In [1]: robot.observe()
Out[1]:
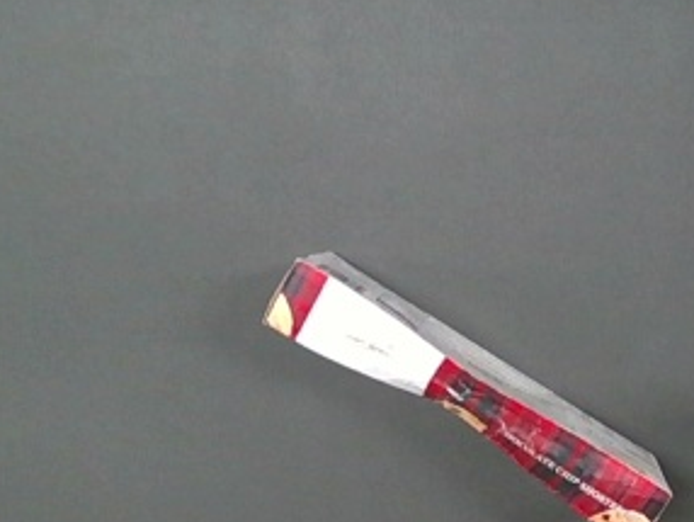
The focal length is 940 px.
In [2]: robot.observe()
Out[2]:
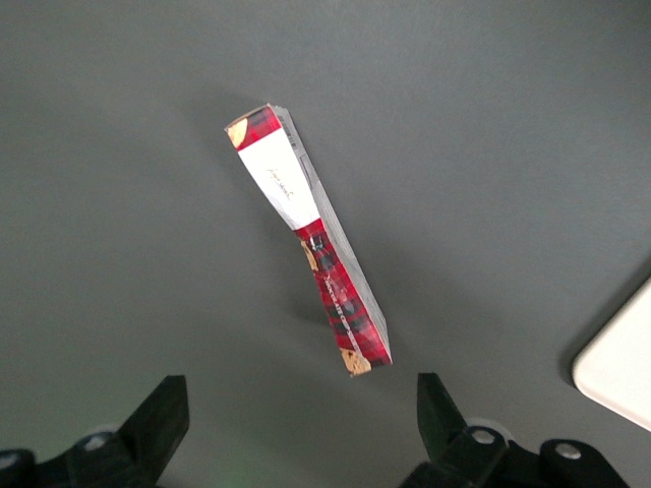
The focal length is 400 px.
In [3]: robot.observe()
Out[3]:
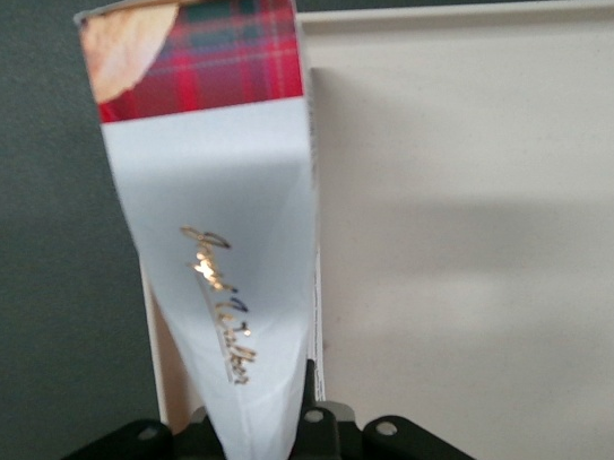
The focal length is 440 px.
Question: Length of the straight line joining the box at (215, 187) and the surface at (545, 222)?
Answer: 15.4 cm

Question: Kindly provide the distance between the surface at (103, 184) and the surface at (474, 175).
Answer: 15.3 cm

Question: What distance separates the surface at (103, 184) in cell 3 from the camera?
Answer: 18.0 cm

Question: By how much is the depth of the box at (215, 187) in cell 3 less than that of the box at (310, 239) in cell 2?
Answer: 22.2 cm

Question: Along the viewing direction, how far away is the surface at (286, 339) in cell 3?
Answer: 9.3 cm

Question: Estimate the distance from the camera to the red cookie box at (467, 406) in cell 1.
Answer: 48.5 cm

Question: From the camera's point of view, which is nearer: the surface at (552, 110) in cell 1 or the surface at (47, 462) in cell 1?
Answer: the surface at (552, 110) in cell 1

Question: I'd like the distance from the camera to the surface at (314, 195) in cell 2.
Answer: 33.2 cm

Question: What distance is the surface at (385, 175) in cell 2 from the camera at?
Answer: 37.6 cm

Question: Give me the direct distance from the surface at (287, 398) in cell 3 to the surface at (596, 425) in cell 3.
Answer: 18.1 cm

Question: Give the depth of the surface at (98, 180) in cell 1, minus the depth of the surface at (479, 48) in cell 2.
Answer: 27.9 cm

